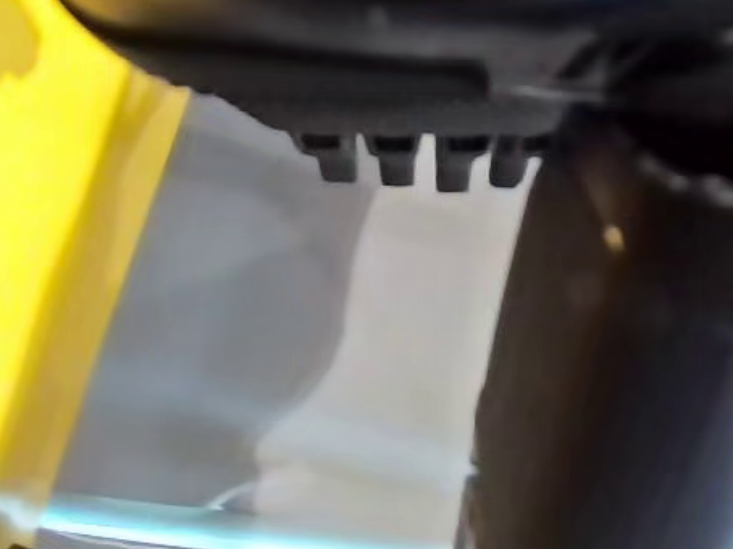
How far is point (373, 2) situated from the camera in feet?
0.15

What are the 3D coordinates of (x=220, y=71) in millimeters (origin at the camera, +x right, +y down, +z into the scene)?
(-17, -24, 58)

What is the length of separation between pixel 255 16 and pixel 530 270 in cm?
4.3

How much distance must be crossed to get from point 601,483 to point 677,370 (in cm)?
1.7

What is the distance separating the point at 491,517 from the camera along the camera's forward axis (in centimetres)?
7.2

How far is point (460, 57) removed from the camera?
0.05 m

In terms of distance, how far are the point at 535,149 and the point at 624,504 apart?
0.179 ft

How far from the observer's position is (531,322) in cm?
6.2

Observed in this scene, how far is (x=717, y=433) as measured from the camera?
0.05 m

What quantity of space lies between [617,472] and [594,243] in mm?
26

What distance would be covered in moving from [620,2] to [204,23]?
40mm

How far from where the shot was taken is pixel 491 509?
72mm

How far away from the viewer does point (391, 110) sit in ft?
0.21

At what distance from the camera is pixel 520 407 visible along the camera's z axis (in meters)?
0.06

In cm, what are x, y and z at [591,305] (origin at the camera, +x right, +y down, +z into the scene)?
(2.4, 0.3, 5.0)

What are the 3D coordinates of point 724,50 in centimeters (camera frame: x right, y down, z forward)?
(3.5, -2.2, 4.5)

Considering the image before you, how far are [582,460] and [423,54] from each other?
0.05 metres

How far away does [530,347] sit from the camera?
62 mm
